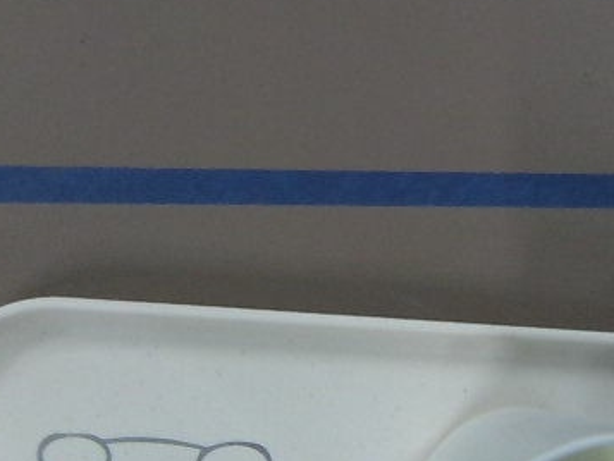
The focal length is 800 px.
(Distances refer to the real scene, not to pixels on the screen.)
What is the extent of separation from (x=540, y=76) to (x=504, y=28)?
0.68 inches

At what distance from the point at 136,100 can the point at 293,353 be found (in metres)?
0.08

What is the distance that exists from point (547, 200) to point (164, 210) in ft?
0.35

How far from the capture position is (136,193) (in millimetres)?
220

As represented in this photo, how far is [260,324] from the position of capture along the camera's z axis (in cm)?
21.1

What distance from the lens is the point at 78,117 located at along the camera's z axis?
8.68 inches

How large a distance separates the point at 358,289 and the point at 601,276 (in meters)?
0.07

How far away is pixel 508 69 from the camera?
8.74 inches

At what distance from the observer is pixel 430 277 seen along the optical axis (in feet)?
0.72

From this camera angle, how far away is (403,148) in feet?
0.72

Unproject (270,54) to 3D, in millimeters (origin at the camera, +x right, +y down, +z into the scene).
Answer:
(-10, -49, 222)

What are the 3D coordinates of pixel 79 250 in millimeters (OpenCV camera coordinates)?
(-60, 5, 219)

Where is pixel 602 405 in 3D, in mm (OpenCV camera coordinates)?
(80, 47, 214)

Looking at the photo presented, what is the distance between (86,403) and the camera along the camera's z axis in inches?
8.40

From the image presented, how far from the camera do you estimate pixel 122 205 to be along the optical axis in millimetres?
220

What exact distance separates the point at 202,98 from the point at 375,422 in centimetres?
9.9

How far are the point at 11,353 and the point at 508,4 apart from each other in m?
0.16

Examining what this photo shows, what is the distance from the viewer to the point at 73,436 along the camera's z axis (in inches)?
8.40
